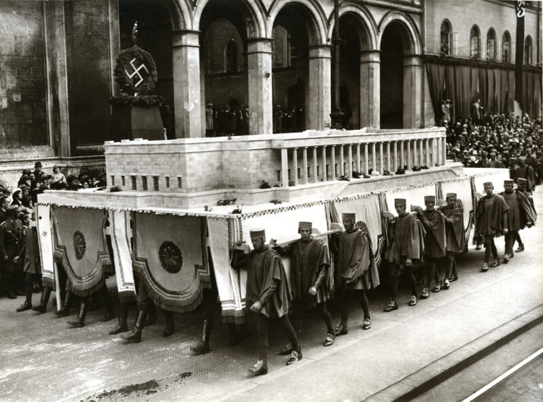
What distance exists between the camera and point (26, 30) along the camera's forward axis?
1891cm

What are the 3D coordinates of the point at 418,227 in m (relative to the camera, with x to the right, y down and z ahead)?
(2.63, 0.47, 10.73)

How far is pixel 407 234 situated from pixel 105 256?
5.28 metres

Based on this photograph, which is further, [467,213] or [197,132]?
[197,132]

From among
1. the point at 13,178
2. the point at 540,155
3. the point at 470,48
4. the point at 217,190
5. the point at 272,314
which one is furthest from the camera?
the point at 470,48

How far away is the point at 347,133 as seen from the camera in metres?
13.1

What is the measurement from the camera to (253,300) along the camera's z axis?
8.08 m

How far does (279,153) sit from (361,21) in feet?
60.7

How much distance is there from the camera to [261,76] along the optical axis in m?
23.0

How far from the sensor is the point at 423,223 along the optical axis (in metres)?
11.3

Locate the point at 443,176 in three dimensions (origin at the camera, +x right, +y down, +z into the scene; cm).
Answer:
(442, -63, 1541)

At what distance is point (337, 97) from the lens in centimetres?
1789

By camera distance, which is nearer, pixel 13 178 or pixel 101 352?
pixel 101 352

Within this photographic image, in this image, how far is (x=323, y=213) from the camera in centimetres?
1029

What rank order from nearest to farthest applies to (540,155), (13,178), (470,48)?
(13,178) < (540,155) < (470,48)

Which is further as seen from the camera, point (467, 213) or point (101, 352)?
point (467, 213)

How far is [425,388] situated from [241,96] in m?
30.8

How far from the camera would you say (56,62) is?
63.5 feet

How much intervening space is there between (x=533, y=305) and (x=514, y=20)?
35502mm

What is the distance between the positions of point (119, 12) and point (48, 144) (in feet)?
35.9

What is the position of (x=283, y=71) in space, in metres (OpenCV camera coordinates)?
(0.74, -7.84, 36.44)

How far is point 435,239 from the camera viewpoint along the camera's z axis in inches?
445

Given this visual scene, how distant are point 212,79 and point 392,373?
33060 mm
